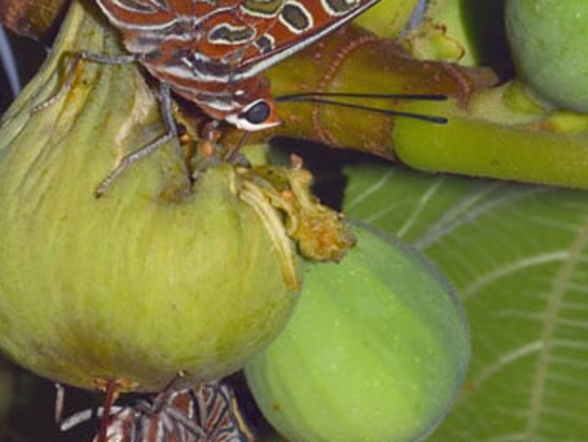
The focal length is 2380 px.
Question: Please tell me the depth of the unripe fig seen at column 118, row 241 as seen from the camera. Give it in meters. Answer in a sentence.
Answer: The unripe fig seen at column 118, row 241 sits about 0.268 m away.

